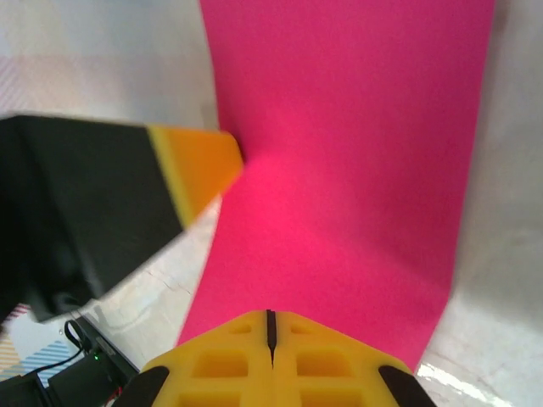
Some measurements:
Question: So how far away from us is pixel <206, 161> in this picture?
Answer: About 4.5 inches

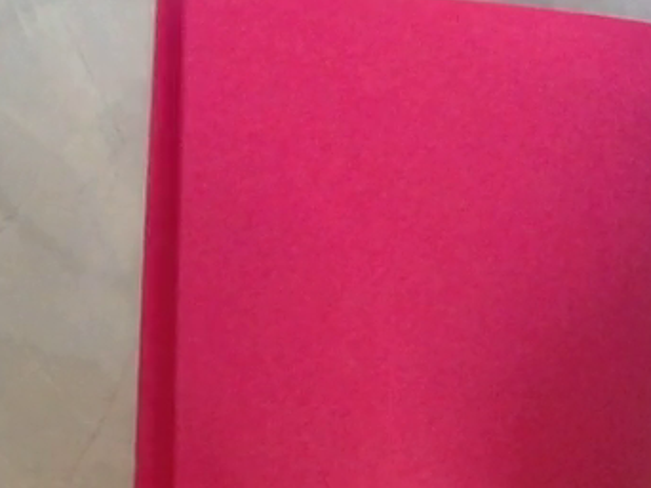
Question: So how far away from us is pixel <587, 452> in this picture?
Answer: About 4.5 inches

